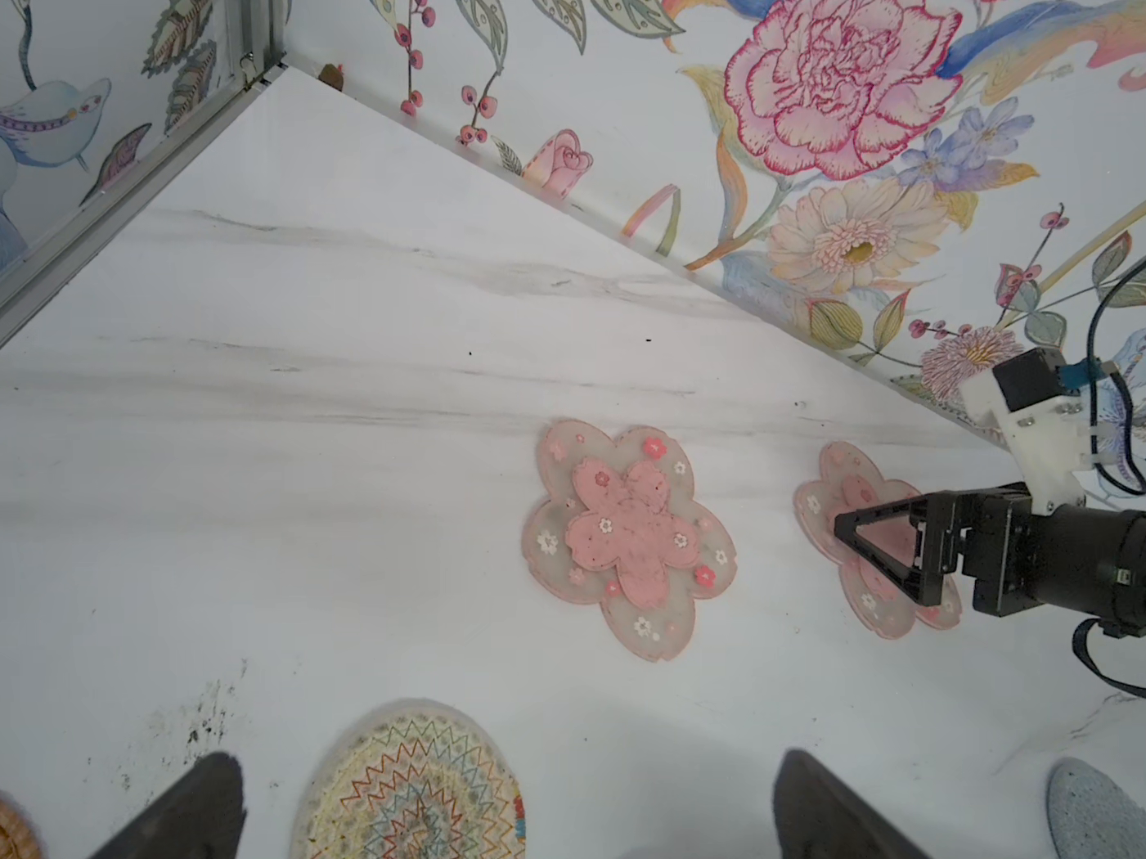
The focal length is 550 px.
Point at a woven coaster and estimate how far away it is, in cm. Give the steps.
Location: (411, 836)
Endpoints: (293, 838), (526, 838)
Apparent size = 526 - 293 = 233 px
Real size ≈ 10.5 cm
Depth = focal length × real size / apparent size = 550 × 10.5 / 233 = 24.8 cm
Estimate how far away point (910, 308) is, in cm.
53.0
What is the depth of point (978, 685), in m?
0.404
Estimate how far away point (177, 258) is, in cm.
33.8
